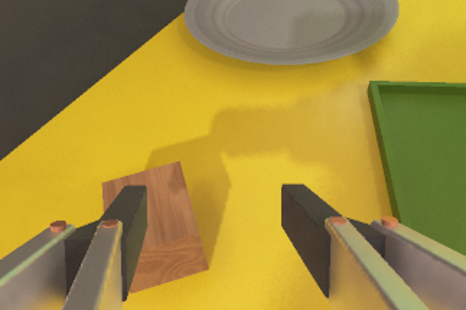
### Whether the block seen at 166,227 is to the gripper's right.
no

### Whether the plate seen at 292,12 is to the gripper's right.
yes

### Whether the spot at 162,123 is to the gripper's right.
no

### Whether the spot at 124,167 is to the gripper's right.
no

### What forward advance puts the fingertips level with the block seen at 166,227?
The block seen at 166,227: 3.0cm.

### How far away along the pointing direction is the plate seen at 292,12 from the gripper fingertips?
Around 25.6cm to go.

